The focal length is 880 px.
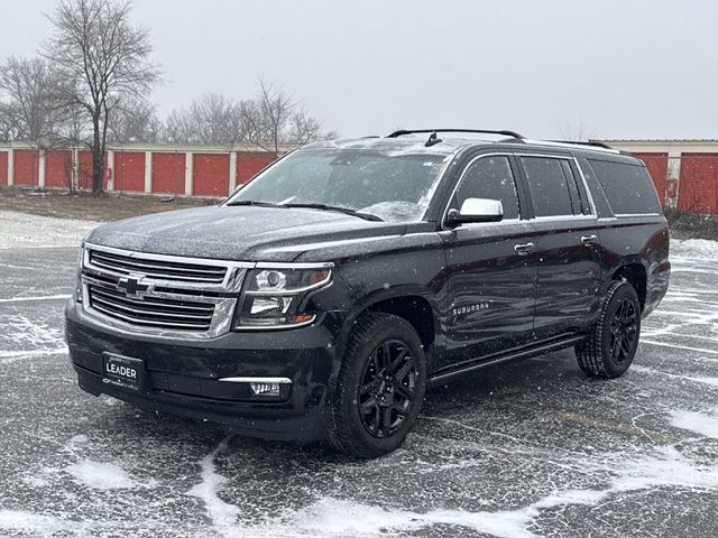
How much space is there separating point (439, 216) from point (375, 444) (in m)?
1.45

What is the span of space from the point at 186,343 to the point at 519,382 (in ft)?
11.3

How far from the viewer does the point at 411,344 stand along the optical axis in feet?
16.5

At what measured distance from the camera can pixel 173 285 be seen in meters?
4.52

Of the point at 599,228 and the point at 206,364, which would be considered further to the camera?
the point at 599,228

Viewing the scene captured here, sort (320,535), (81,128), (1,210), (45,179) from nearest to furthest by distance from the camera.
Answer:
(320,535) < (1,210) < (81,128) < (45,179)

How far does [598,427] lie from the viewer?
5.76 metres

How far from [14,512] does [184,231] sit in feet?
5.35

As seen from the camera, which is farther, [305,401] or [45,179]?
[45,179]

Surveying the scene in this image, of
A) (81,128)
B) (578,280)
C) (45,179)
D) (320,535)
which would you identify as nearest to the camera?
(320,535)

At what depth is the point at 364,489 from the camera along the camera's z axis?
4.46 meters

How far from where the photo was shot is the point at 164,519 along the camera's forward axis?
397 centimetres

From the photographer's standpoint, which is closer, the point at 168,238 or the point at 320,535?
the point at 320,535

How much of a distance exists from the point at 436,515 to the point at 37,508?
1.84 meters

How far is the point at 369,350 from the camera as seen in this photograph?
4719 mm

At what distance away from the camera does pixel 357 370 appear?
466 centimetres

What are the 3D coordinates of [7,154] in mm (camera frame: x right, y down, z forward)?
(-24599, -8043, 61875)

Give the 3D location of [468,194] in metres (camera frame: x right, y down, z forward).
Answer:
(0.70, -0.48, 5.70)

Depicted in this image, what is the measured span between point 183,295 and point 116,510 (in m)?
1.09

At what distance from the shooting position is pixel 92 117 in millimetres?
45656

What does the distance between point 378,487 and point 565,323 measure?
2.58 meters

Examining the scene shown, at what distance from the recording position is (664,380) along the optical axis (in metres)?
7.23

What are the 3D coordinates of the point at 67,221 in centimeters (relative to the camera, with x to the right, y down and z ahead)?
(-892, -146, 2711)
